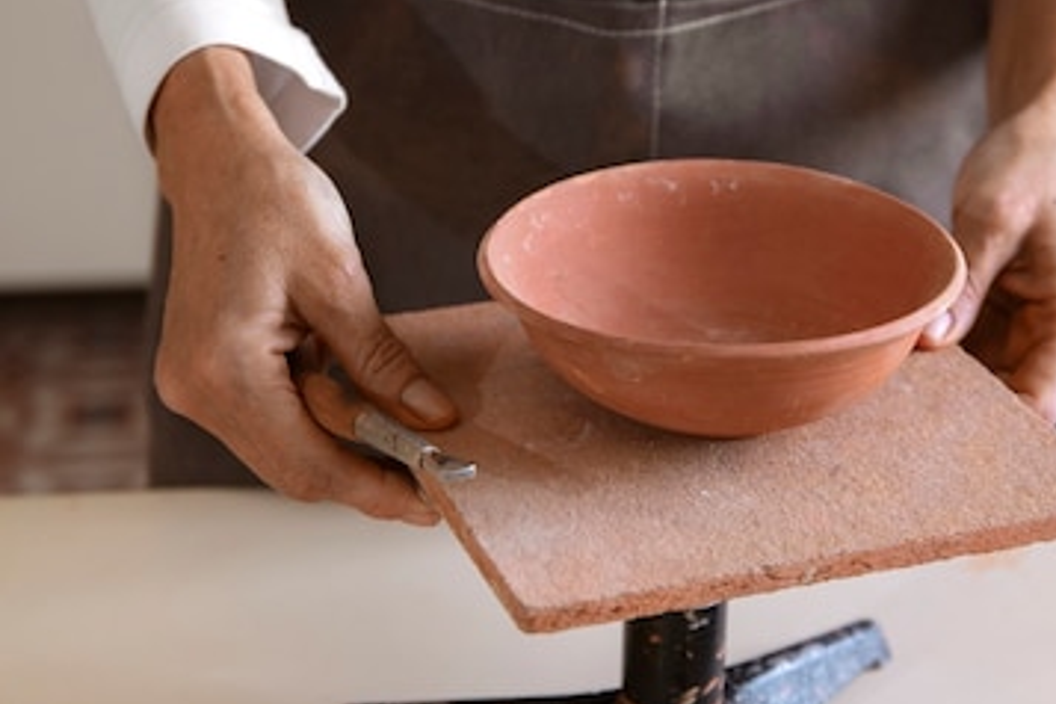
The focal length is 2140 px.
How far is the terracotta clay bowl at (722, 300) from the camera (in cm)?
92.7
